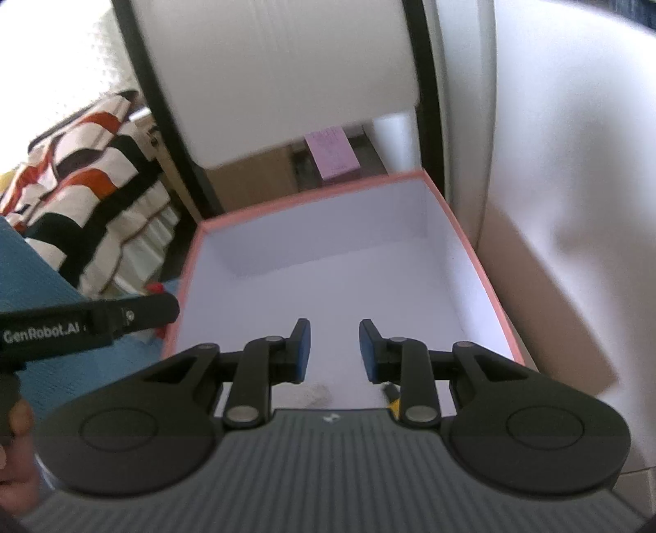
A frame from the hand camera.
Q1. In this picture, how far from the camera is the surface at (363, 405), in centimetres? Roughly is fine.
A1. 29 cm

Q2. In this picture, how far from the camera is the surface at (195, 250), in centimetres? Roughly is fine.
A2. 35 cm

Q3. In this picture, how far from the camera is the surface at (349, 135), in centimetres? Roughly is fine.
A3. 131 cm

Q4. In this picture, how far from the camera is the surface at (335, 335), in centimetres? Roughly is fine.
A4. 35 cm

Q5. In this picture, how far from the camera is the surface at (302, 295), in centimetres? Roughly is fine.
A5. 40 cm

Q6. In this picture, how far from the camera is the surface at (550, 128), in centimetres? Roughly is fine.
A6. 18 cm

